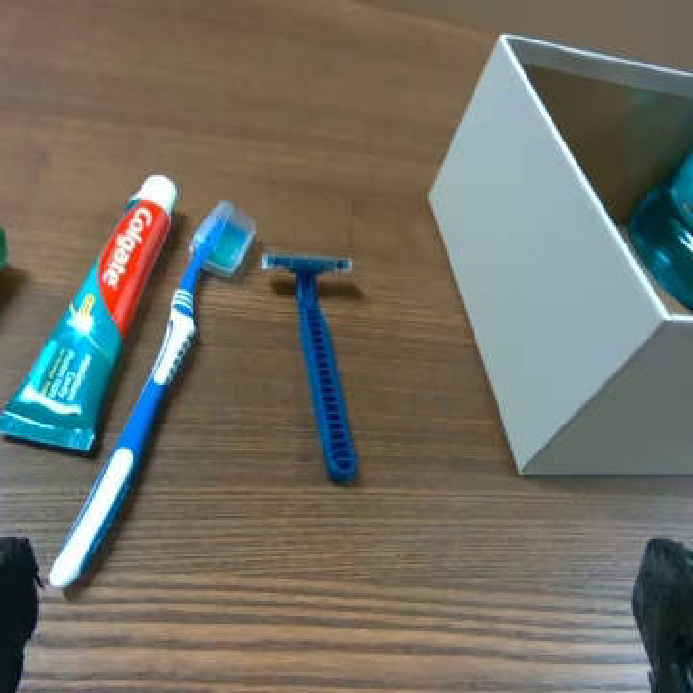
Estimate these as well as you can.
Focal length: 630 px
1. Give the lateral move that would center the gripper on the toothpaste tube at (51,416).
A. 10.2 cm right
B. 10.2 cm left
B.
2. Estimate how far the blue toothbrush at (226,231) sits to the left or right of the gripper tips.
A. 5.5 cm right
B. 5.5 cm left
B.
3. Along the tool's pointing axis, how far past the tip is the toothpaste tube at (51,416)?
A. 5.8 cm
B. 11.7 cm
C. 2.9 cm
B.
4. Left/right offset of the blue razor at (307,266) with respect to the end effector?
1.6 cm left
